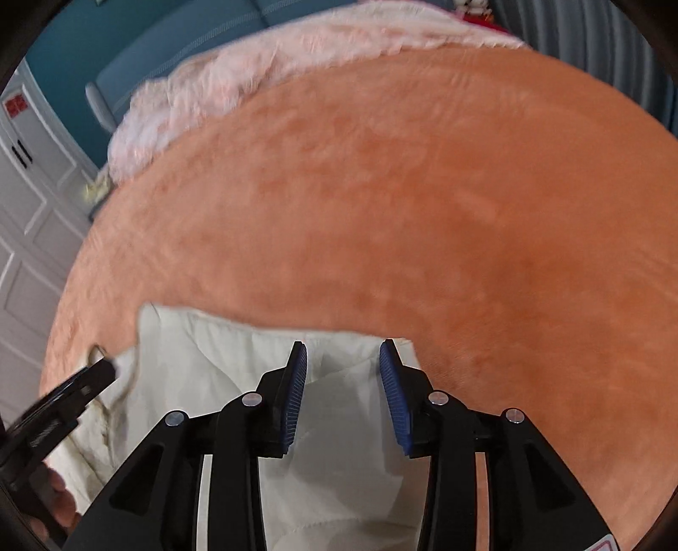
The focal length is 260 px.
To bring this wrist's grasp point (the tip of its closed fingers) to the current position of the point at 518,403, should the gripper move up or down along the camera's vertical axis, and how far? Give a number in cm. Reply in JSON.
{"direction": "down", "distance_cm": 2.0}

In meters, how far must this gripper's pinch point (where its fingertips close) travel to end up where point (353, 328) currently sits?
0.021

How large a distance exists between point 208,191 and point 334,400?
1.029 ft

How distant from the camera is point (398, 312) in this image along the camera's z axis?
14.2 cm

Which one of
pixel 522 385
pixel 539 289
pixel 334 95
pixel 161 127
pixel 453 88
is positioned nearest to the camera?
pixel 522 385

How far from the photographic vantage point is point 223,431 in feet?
0.198

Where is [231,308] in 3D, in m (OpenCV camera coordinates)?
(-0.080, 0.017, 0.181)

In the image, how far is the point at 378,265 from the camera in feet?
0.531

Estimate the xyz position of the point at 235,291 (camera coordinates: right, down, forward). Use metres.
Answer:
(-0.079, 0.005, 0.188)

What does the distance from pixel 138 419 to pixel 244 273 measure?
0.157m

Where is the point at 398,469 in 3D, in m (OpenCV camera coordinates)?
(0.025, 0.083, 0.095)

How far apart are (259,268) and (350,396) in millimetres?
118

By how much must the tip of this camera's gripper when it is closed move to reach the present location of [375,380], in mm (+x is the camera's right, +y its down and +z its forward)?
(15, 10, -8)

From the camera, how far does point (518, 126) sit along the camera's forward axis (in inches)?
8.16

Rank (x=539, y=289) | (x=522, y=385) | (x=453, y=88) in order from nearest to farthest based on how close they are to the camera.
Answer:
(x=522, y=385) → (x=539, y=289) → (x=453, y=88)

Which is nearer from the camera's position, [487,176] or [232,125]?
[487,176]

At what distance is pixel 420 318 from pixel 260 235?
0.479 feet

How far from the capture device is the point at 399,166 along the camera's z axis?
8.23 inches

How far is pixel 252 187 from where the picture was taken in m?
0.265

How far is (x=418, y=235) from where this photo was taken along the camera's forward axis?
164mm

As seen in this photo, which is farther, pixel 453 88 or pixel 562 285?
pixel 453 88

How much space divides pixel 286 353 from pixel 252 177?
226 mm

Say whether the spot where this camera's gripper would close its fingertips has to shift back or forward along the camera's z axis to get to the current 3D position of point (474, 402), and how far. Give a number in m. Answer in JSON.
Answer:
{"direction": "back", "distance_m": 0.024}

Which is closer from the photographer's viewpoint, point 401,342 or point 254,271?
point 401,342

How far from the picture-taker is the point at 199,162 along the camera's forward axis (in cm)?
40.1

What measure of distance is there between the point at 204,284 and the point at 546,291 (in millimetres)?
252

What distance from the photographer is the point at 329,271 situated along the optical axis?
17.1 cm
